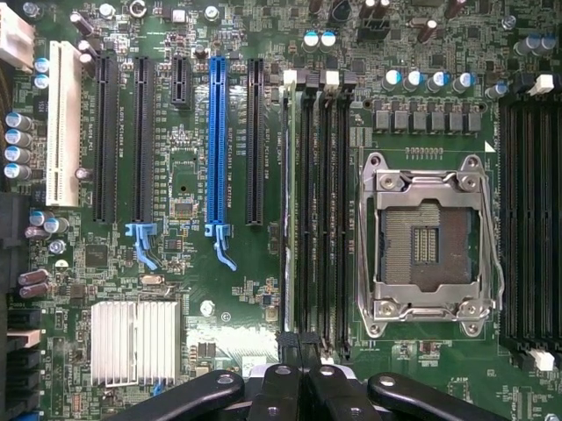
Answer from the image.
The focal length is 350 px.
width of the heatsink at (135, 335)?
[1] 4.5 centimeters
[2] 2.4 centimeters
1

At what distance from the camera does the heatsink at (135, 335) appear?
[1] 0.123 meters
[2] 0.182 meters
2

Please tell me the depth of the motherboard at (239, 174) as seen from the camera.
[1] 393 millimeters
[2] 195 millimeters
2

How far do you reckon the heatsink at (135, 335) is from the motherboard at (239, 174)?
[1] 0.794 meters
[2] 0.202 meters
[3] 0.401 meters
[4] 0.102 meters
4

